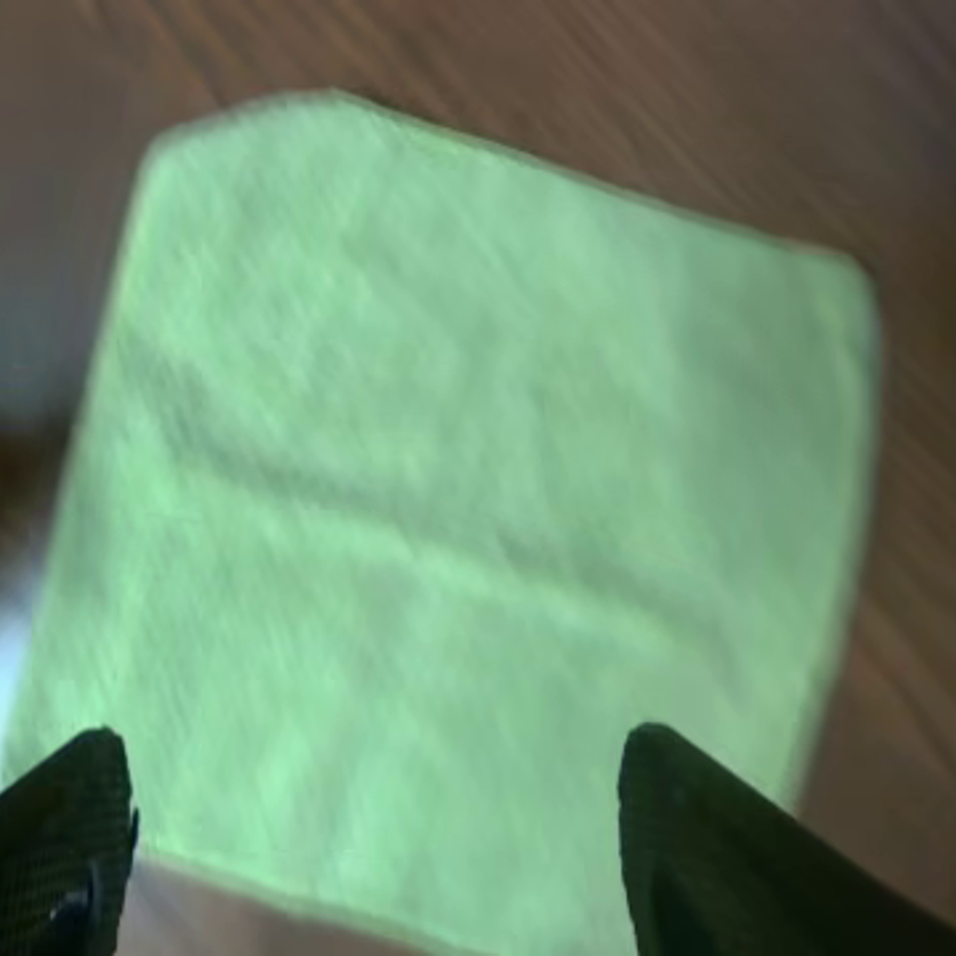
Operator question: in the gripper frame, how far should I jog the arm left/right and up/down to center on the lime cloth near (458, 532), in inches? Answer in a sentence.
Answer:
Move the gripper 1.4 inches right and 3.5 inches down.
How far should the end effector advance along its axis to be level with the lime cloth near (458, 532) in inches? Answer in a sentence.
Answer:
The lime cloth is 8.8 inches ahead.
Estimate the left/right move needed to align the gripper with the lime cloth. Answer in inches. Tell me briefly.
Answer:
Maybe 1.4 inches right.
